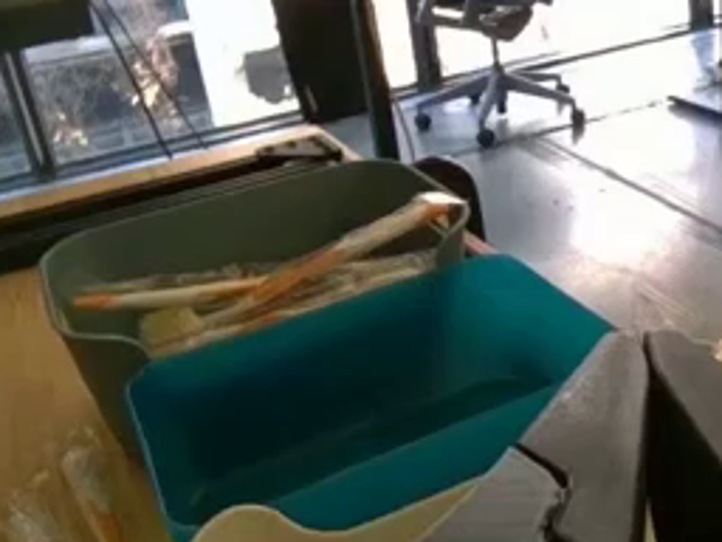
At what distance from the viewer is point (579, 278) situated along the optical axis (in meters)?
2.33

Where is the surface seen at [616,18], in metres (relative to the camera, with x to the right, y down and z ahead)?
(1.154, -1.154, 3.986)

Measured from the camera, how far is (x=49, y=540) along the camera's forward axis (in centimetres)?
42.5

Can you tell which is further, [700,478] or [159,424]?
[159,424]

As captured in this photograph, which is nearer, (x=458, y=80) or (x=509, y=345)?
(x=509, y=345)

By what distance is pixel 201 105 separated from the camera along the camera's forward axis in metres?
3.75

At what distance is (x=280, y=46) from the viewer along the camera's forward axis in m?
3.53

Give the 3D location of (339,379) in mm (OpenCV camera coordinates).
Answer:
(-8, 51, 452)

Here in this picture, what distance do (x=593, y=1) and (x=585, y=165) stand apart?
1.25 meters

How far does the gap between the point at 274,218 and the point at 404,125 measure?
10.042 ft

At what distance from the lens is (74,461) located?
18.77 inches

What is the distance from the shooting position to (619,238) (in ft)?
8.16

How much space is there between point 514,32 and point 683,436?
133.21 inches

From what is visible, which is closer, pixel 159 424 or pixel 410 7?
pixel 159 424

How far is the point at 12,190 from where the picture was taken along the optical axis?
12.362 feet

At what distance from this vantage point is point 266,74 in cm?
376.4

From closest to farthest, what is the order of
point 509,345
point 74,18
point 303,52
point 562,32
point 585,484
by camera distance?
point 585,484 → point 509,345 → point 74,18 → point 303,52 → point 562,32

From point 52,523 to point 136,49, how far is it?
3.42 meters

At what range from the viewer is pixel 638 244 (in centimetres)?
243.1

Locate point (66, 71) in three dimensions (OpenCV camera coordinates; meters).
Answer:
(-1.057, -0.741, 3.633)

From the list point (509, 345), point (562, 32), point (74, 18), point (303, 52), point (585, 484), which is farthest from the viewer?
point (562, 32)

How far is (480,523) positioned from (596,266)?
237.8 centimetres

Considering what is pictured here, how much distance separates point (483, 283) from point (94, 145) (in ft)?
11.41
